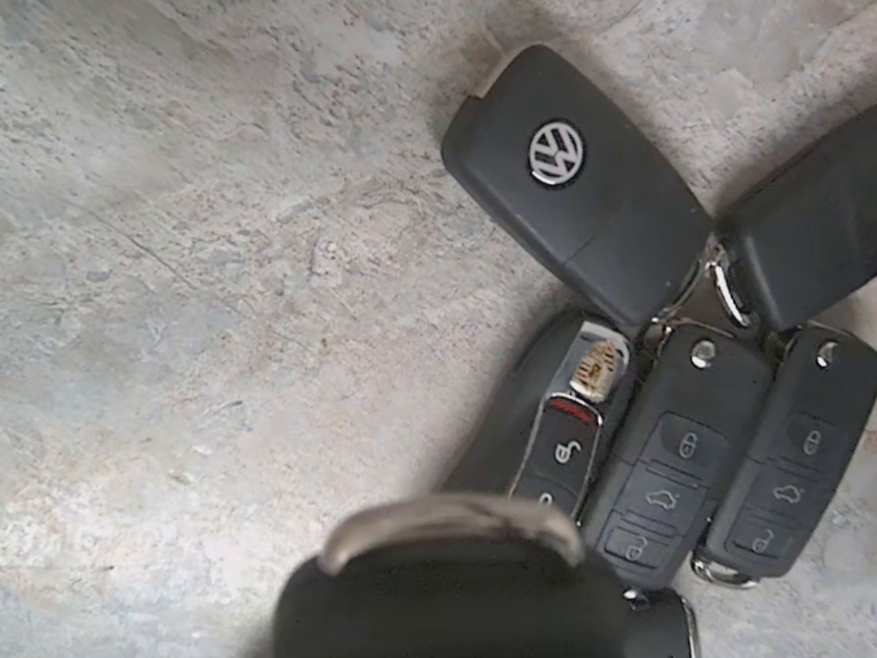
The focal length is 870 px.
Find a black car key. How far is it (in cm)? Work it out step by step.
Position in the image: (566, 175)
Edge pixels: (484, 91), (681, 288)
Apparent span = sqrt((681 - 484)**2 + (288 - 91)**2) = 279 px
Actual span ~ 6.1 cm
Depth = focal length * actual span / apparent span = 870 * 6.1 / 279 = 19.0 cm
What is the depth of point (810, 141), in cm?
21.3
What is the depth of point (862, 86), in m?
0.214
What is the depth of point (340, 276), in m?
0.188
